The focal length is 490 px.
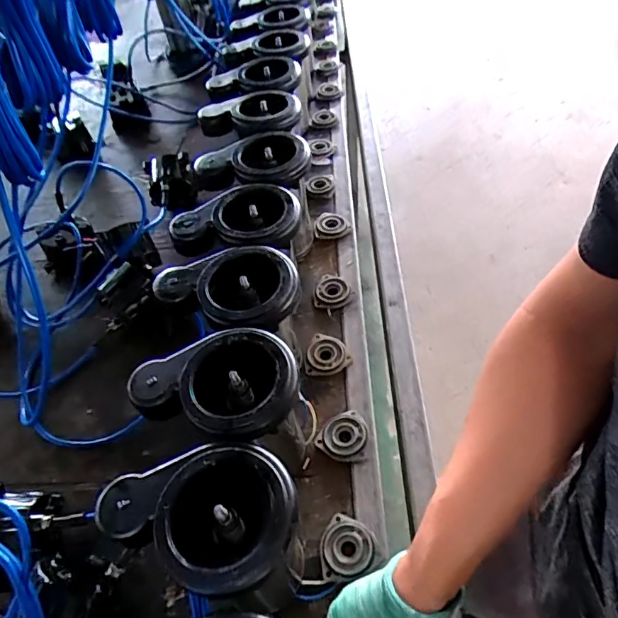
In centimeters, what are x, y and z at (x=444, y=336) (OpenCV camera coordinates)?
(45.2, 9.3, 163.7)

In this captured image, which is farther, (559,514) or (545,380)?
(559,514)

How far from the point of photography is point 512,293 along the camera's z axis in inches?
69.92

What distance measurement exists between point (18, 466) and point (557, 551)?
0.622 m

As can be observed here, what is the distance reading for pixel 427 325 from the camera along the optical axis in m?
1.666

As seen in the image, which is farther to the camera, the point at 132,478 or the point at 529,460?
the point at 132,478

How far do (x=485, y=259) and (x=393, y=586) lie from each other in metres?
1.655

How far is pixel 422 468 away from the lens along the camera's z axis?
613mm

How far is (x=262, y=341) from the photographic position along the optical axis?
0.505m

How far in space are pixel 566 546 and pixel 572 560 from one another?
1.3cm

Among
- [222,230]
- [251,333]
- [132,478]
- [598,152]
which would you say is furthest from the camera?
[598,152]

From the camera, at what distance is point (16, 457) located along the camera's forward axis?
2.095 ft

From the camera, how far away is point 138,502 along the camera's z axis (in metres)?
0.420

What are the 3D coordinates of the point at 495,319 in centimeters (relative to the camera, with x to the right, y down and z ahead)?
(64.2, 3.5, 169.3)

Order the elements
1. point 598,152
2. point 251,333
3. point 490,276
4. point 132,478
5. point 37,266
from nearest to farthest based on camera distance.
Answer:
point 132,478
point 251,333
point 37,266
point 490,276
point 598,152

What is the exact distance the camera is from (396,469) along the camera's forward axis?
1399 millimetres

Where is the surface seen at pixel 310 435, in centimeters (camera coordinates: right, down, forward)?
(0.1, 16.1, 62.6)

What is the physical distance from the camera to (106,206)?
1.034 meters

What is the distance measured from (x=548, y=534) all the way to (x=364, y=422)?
0.789ft

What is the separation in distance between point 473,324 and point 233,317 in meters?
1.300

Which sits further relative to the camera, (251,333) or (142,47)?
(142,47)

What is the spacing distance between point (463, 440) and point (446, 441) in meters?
1.064

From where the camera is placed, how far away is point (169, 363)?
50.3cm
